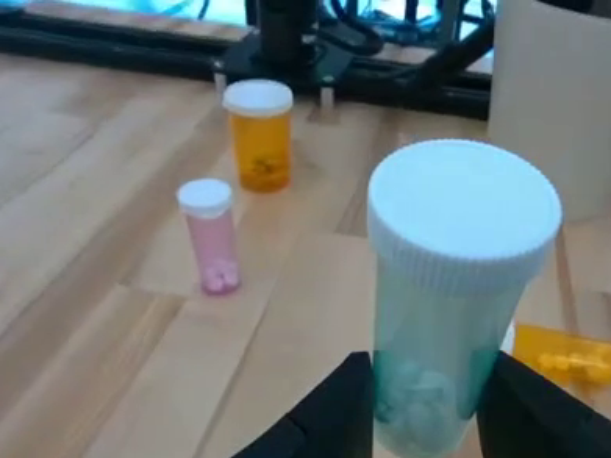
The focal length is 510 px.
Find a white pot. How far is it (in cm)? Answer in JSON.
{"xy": [603, 94], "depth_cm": 29.6}
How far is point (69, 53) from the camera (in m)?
0.521
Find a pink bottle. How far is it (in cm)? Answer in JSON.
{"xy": [208, 235], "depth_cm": 26.0}
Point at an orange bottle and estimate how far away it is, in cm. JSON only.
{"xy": [260, 133], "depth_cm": 34.0}
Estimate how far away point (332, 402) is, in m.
0.079
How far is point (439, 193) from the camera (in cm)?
7.0
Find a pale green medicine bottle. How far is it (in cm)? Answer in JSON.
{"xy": [460, 297], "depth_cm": 6.9}
